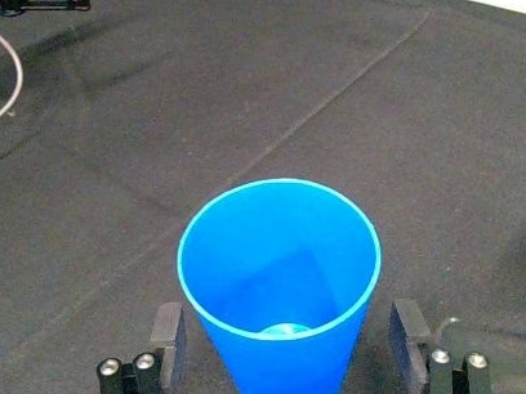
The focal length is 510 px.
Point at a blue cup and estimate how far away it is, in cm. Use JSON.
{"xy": [280, 289], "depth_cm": 21.2}
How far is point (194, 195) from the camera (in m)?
0.301
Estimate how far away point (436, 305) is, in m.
0.232
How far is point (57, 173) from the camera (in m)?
0.326
